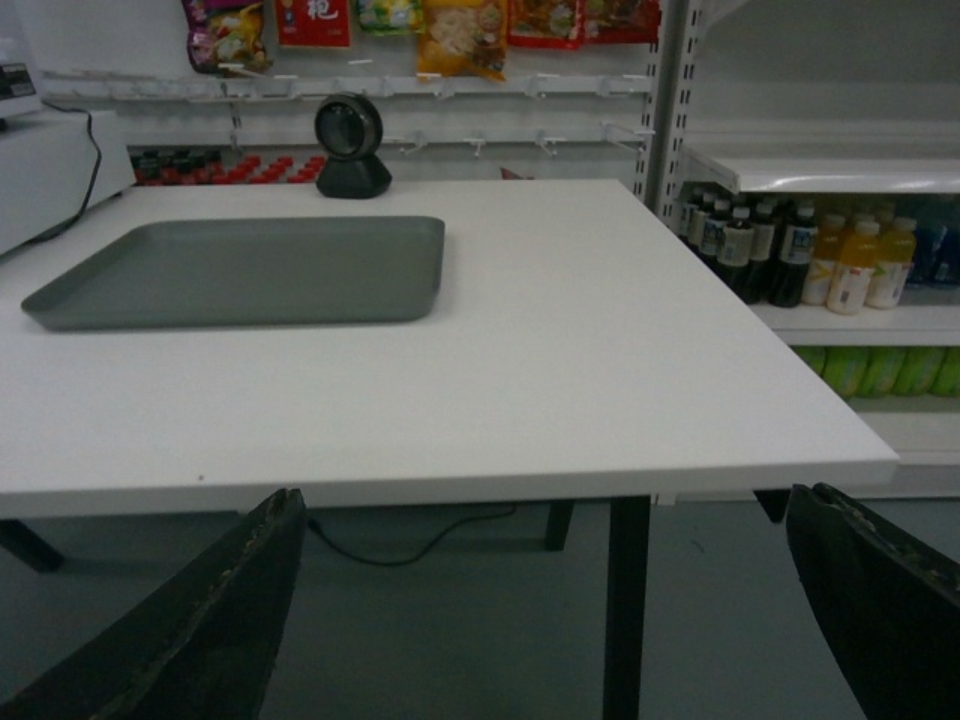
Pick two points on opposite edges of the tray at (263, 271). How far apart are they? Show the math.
Real size ≈ 36.2 cm
Edges: (58, 277), (440, 267)
Size in pixels = √((440 − 58)² + (277 − 267)²) = 382 px
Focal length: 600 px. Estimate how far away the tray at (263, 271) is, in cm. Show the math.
Depth = focal length × real size ÷ size in pixels = 600 × 36.2 ÷ 382 = 56.9 cm
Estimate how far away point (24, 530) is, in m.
1.167
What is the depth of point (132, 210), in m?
0.831
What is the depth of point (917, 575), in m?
0.076
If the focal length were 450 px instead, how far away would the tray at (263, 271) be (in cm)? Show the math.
Depth = focal length × real size ÷ size in pixels = 450 × 36.2 ÷ 382 = 42.6 cm
